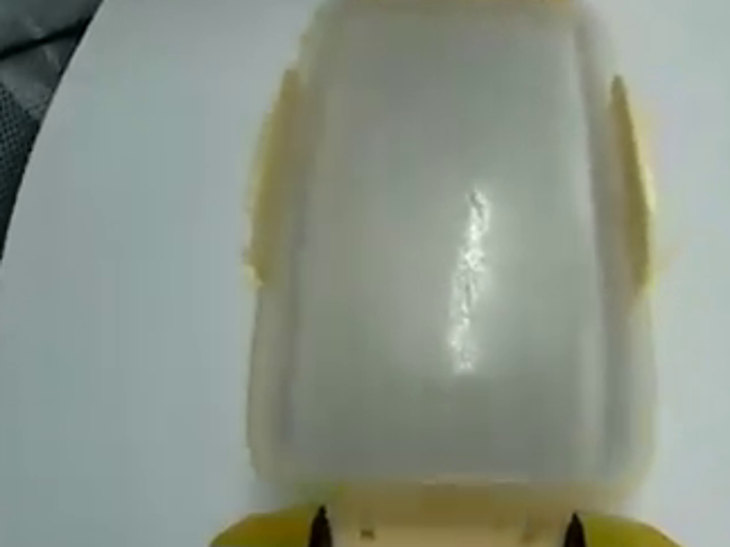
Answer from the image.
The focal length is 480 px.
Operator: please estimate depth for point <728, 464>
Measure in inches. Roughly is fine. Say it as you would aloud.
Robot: Four inches.
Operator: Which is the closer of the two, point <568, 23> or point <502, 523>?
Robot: Point <502, 523>.
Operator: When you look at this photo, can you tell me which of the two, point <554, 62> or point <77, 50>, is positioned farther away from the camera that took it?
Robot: Point <77, 50>.
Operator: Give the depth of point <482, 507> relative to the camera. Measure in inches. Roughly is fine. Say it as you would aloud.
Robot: Four inches.
